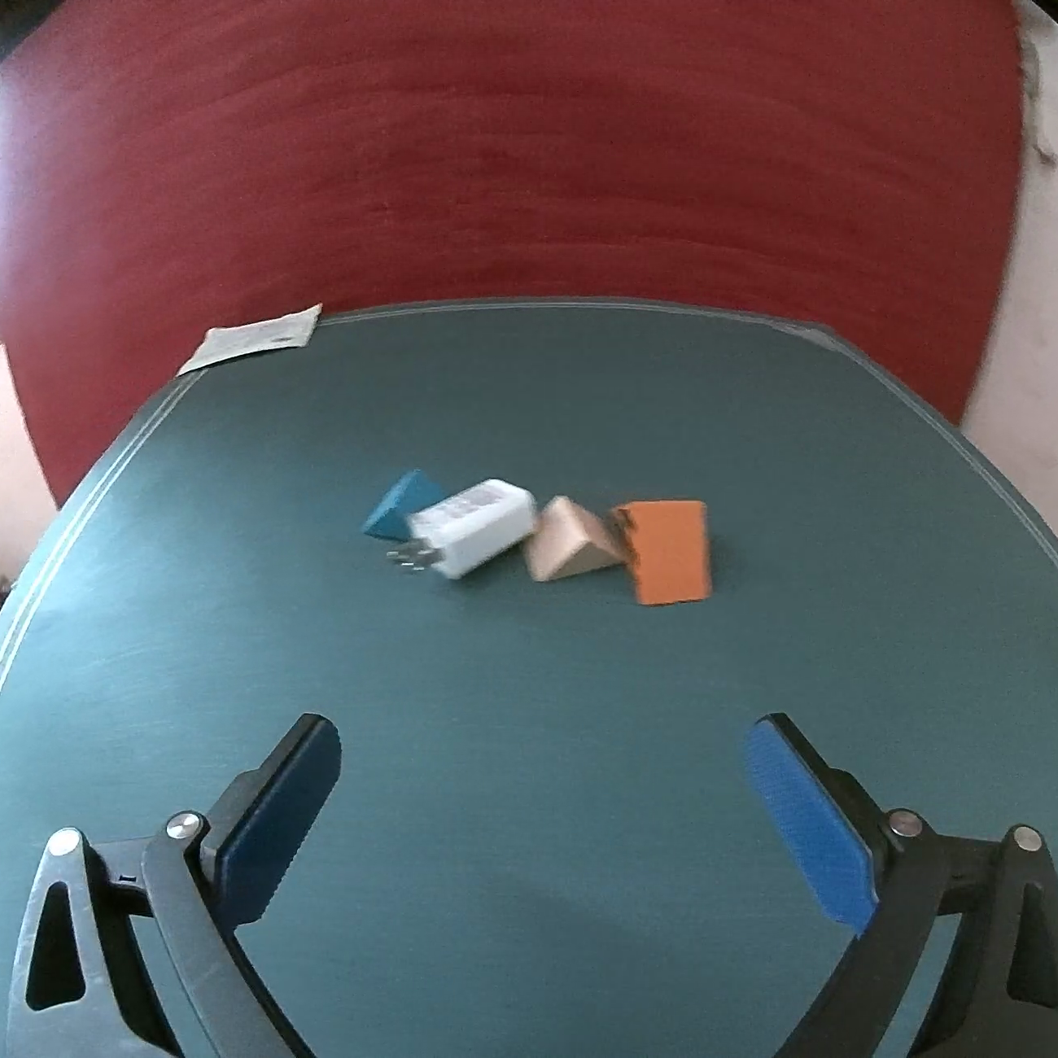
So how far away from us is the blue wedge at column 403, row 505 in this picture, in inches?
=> Around 8.7in
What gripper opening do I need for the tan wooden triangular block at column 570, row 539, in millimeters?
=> Around 37mm
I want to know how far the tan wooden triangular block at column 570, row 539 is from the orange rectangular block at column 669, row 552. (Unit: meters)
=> Around 0.042m
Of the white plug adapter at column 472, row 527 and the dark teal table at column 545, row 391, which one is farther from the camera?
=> The dark teal table
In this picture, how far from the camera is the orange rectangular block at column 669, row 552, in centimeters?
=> Around 20.5cm
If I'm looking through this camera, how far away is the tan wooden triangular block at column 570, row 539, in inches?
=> Around 8.3in
